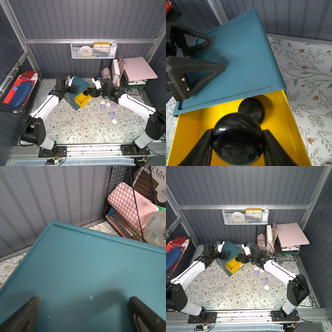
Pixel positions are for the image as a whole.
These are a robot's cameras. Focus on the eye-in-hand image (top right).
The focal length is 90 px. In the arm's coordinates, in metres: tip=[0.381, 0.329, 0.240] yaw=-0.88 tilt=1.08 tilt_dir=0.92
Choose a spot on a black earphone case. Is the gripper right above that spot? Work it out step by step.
Black earphone case: pixel (237, 143)
Going straight down, the gripper lands at: (239, 134)
Offset right in the image ~ 0.004 m
Offset up in the image ~ -0.008 m
Image right, in the arm's axes = (cos(yaw), sin(yaw)) = (cos(-0.88), sin(-0.88)) = (0.637, -0.771)
Image up, in the arm's axes = (-sin(yaw), cos(yaw)) = (0.771, 0.637)
Move = offset right * image right + offset up * image up = 0.004 * (0.637, -0.771) + (-0.008) * (0.771, 0.637) = (-0.004, -0.008) m
Target = tip + move = (0.381, 0.329) + (-0.004, -0.008) = (0.377, 0.321) m
Distance to move = sqrt((-0.004)**2 + (-0.008)**2) = 0.009 m
Lined up (within 0.02 m)? 0.009 < 0.02, so yes
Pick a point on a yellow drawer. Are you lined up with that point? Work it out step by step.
Yellow drawer: pixel (190, 129)
Going straight down, the gripper lands at: (239, 134)
Offset right in the image ~ -0.124 m
Offset up in the image ~ 0.015 m
Image right, in the arm's axes = (cos(yaw), sin(yaw)) = (cos(-0.88), sin(-0.88)) = (0.637, -0.771)
Image up, in the arm's axes = (-sin(yaw), cos(yaw)) = (0.771, 0.637)
Move = offset right * image right + offset up * image up = -0.124 * (0.637, -0.771) + 0.015 * (0.771, 0.637) = (-0.067, 0.105) m
Target = tip + move = (0.381, 0.329) + (-0.067, 0.105) = (0.314, 0.434) m
Distance to move = sqrt((-0.067)**2 + 0.105**2) = 0.125 m
Lined up (within 0.02 m)? 0.125 >= 0.02, so no
